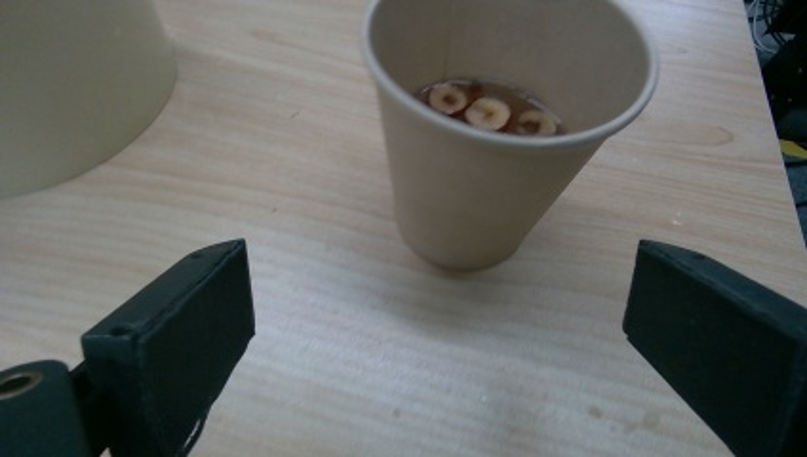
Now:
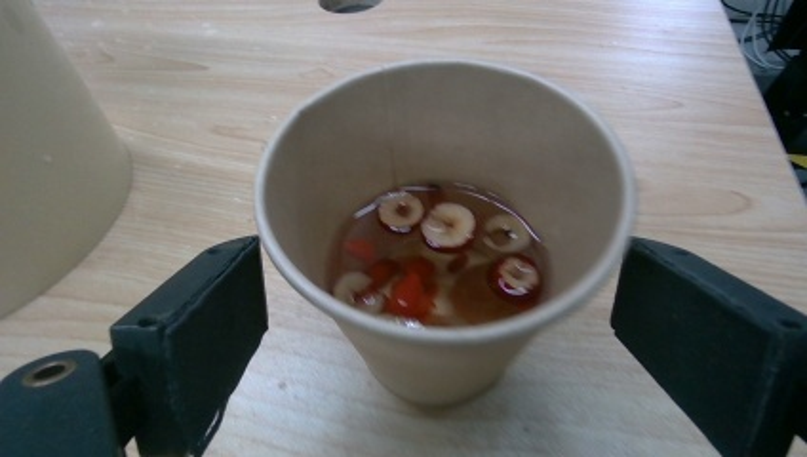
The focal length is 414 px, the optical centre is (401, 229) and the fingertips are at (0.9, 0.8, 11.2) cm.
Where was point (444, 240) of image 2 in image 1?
[483, 125]
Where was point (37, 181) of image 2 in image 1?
[108, 53]
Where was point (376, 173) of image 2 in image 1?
[431, 62]
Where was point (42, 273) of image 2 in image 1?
[102, 144]
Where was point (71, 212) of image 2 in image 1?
[132, 89]
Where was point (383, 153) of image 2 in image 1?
[440, 44]
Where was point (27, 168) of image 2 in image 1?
[101, 38]
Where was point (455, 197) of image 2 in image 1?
[495, 93]
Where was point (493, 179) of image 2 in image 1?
[531, 79]
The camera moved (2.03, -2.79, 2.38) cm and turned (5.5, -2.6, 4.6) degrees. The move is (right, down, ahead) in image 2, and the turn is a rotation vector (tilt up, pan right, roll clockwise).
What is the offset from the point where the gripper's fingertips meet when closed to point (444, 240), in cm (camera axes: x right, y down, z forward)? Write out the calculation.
In image 1: (483, 125)
Lens distortion: small
Corrected for the turn = (483, 125) rotated by (-5.5, 2.6, -4.6) degrees = (494, 159)
Shift in y = 159 − 240 = -81 px
Pixels from centre = 159 − 229 = -70 px
Depth = (focal length × move down − pixels from centre × move ahead) ÷ shift = (414 × (-2.79) − (-70) × 2.38) ÷ (-81) = (-1155.06 − (-166.6)) ÷ (-81) = -988.46 ÷ (-81) = 12.2 cm
Right of the camera = (x − centre x) × depth ÷ focal length = (444 − 401) × 12.2 ÷ 414 = 1.3 cm
Down from the camera = (y − centre y) × depth ÷ focal length = (240 − 229) × 12.2 ÷ 414 = 0.3 cm
Offset = (right, down, depth) − fingertips = (1.3, 0.3, 12.2) − (0.9, 0.8, 11.2) = (0.4, -0.5, 1.0) cm
Between the fingers? maybe
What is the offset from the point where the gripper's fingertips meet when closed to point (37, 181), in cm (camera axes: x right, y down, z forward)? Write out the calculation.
In image 1: (108, 53)
Lens distortion: small
Corrected for the turn = (108, 53) rotated by (-5.5, 2.6, -4.6) degrees = (133, 124)
Shift in x = 133 − 37 = 96 px
Pixels from centre = 133 − 401 = -268 px
Depth = (focal length × move right − pixels from centre × move ahead) ÷ shift = (414 × 2.03 − (-268) × 2.38) ÷ 96 = (840.42 − (-637.84)) ÷ 96 = 1478.26 ÷ 96 = 15.4 cm
Right of the camera ≈ -13.7 cm
Down from the camera ≈ -1.8 cm
Offset = (right, down, depth) − fingertips = (-13.7, -1.8, 15.4) − (0.9, 0.8, 11.2) = (-14.6, -2.6, 4.2) cm
Between the fingers? no
